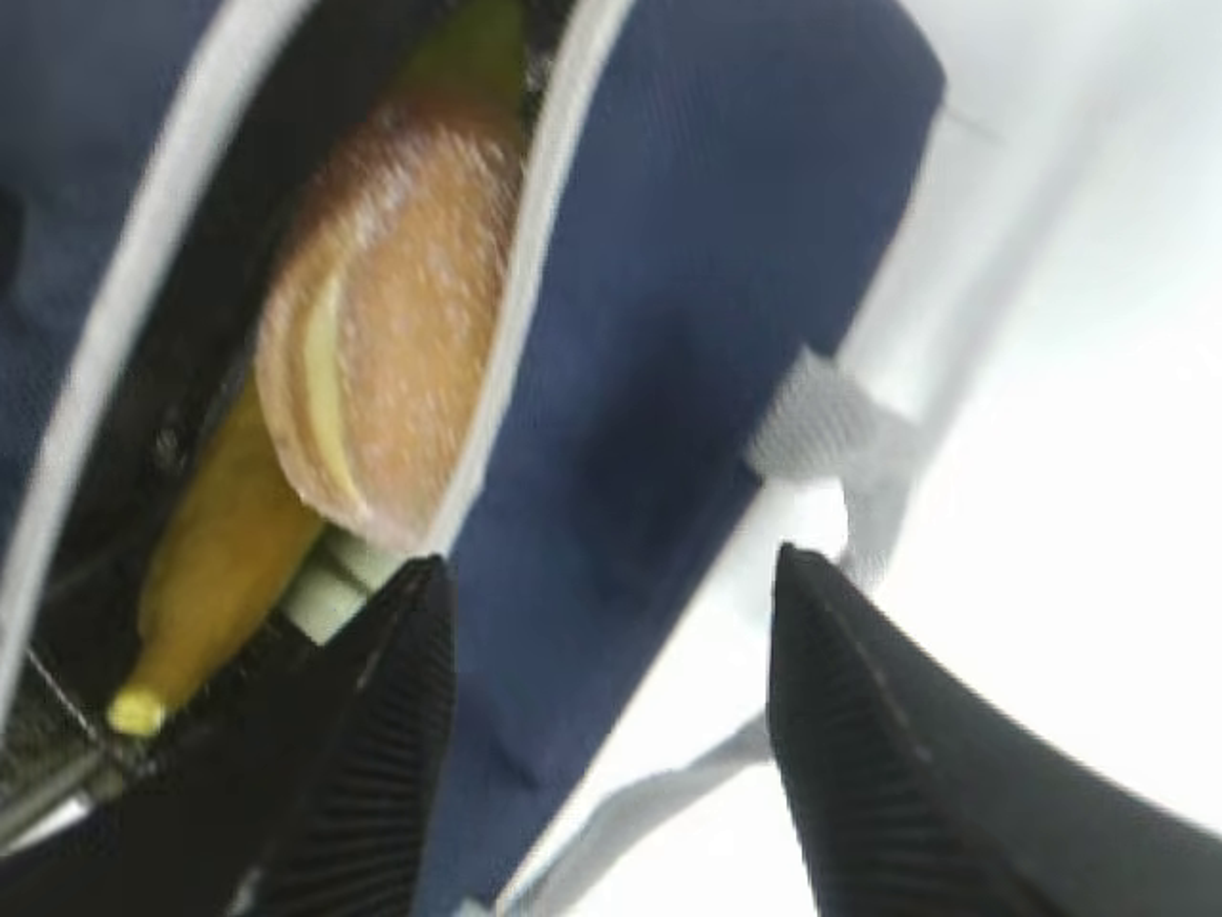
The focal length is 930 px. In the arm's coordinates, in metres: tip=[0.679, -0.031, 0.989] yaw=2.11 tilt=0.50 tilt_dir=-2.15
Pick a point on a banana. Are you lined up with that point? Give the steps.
Banana: at (212, 575)
Going straight down, the gripper lands at: (732, 506)
Offset right in the image ≈ -0.125 m
Offset up in the image ≈ -0.012 m
Image right, in the arm's axes = (cos(yaw), sin(yaw)) = (cos(2.11), sin(2.11)) = (-0.513, 0.858)
Image up, in the arm's axes = (-sin(yaw), cos(yaw)) = (-0.858, -0.513)
Move = offset right × image right + offset up × image up = -0.125 × (-0.513, 0.858) + (-0.012) × (-0.858, -0.513) = (0.074, -0.101) m
New position = tip + move = (0.679, -0.031) + (0.074, -0.101) = (0.753, -0.132) m
Length of the move = √(0.074² + (-0.101)²) = 0.125 m
Lined up (within 0.02 m)? 0.125 ≥ 0.02, so no
